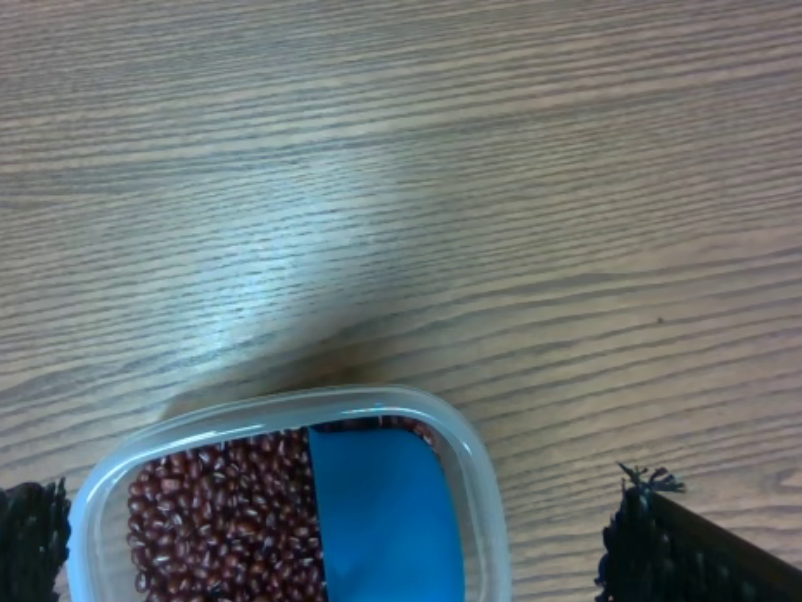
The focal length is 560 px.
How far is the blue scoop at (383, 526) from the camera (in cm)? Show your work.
Real span ≈ 4.8 cm
Opposite edges: (322, 533), (456, 518)
Span in the image = √((456 − 322)² + (533 − 518)²) = 135 px
Distance from the camera = focal length × real span ÷ span in the image = 560 × 4.8 ÷ 135 = 19.9 cm
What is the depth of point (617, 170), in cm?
27.9
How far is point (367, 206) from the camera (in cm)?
27.4
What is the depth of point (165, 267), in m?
0.27
